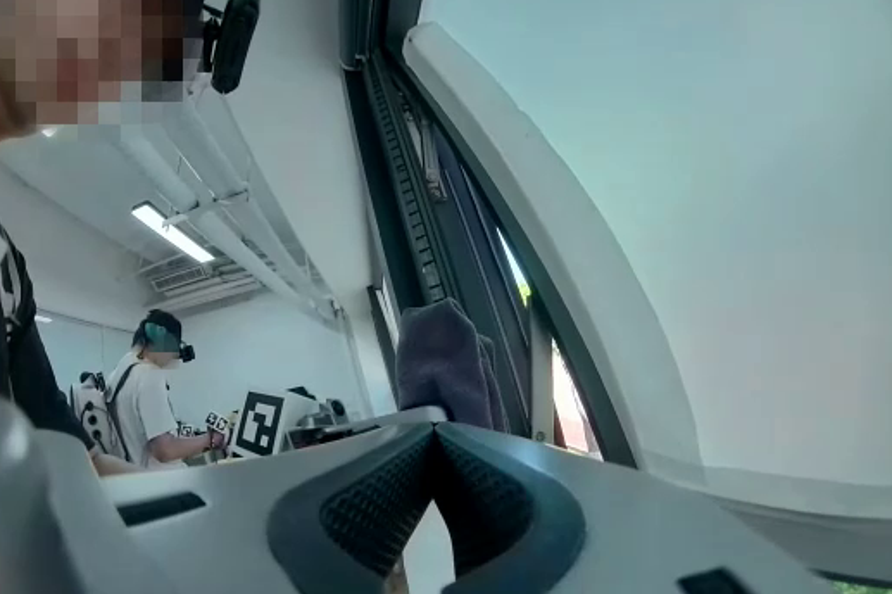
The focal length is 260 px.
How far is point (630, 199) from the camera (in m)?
0.183
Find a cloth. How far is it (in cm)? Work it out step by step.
Pixel: (444, 360)
Edges: (395, 364), (492, 364)
Size in pixels = 492 - 395 = 97 px
Physical size ≈ 8.3 cm
Depth = focal length * physical size / size in pixels = 260 * 8.3 / 97 = 22.2 cm
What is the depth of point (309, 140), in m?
0.566
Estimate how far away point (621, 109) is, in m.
0.154
